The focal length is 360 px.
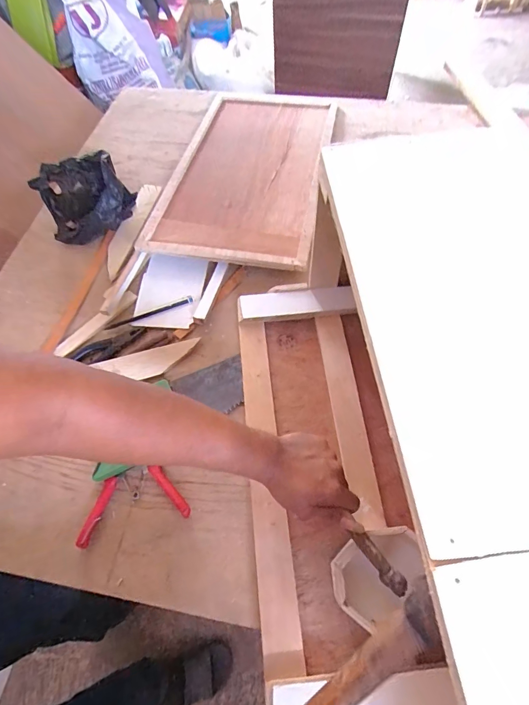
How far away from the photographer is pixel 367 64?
1235mm

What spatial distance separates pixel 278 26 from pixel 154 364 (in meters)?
1.23

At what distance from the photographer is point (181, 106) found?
35.72 inches

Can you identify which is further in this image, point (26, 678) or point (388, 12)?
point (388, 12)

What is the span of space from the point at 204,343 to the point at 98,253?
0.30 meters

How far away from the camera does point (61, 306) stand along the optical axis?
0.68 meters

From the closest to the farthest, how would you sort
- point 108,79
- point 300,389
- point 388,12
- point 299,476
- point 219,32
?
1. point 299,476
2. point 300,389
3. point 388,12
4. point 108,79
5. point 219,32

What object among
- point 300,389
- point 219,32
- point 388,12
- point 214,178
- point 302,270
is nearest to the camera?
point 300,389

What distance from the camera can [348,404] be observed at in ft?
1.85

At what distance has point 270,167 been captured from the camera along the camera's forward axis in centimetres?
79.0

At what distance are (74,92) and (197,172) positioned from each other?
1.31 meters

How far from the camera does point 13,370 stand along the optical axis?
0.881ft

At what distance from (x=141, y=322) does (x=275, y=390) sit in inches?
10.81

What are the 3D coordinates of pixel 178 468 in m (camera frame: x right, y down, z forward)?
(-0.130, 0.176, 0.537)

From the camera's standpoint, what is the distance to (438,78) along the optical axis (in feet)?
6.74

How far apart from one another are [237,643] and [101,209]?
1144mm

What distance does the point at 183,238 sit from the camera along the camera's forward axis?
69.7cm

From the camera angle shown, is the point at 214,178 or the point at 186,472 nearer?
the point at 186,472

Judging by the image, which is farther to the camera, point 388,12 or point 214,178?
point 388,12

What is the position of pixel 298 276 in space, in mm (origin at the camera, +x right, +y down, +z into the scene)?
(63, -141, 657)

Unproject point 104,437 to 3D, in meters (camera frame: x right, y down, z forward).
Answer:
(-0.142, 0.075, 0.316)

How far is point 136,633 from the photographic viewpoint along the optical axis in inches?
39.46

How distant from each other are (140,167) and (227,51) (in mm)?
1517
